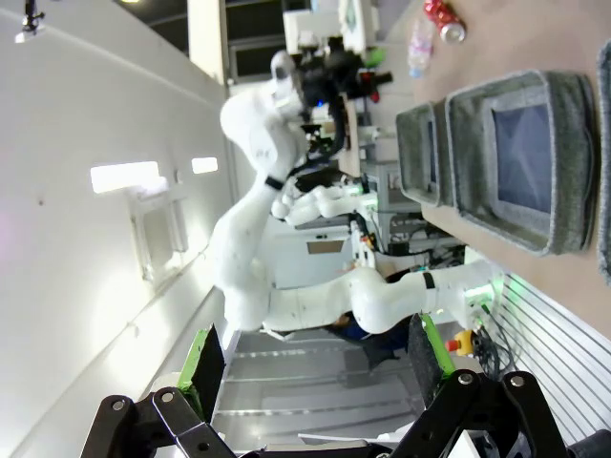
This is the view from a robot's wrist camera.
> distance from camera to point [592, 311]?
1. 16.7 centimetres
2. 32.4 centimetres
2.
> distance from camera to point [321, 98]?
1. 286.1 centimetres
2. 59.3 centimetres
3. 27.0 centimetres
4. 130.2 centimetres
2.
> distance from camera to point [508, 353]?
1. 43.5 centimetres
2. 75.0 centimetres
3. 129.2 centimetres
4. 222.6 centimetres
2.
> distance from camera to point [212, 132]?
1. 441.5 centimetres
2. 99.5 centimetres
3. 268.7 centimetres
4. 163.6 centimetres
1.
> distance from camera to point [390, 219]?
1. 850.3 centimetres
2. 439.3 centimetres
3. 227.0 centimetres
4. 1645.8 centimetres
3.
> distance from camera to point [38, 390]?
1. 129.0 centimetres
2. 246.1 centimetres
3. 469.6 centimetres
1.
